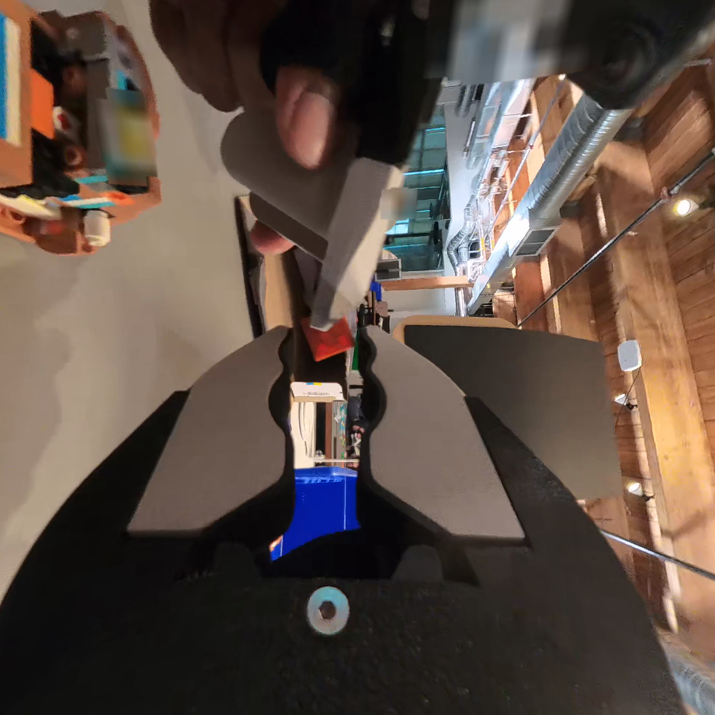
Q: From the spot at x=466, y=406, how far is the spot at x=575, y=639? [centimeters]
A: It's about 4.9 cm.
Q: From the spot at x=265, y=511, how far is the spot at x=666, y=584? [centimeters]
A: It's about 486.1 cm.
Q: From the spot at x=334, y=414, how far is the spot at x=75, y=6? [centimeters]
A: It's about 174.6 cm.
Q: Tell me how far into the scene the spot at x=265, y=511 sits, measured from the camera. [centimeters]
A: I'd say 6.8 cm.
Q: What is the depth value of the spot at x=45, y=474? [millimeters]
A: Roughly 132 mm.
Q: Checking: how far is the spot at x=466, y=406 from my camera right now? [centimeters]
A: About 9.5 cm from the camera.
